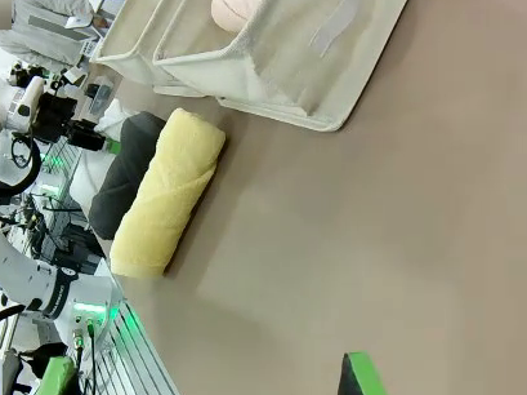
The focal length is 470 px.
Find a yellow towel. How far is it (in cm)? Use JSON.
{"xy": [182, 168], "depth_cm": 55.3}
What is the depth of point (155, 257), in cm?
58.3
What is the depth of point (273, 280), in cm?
43.2
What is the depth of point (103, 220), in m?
0.721
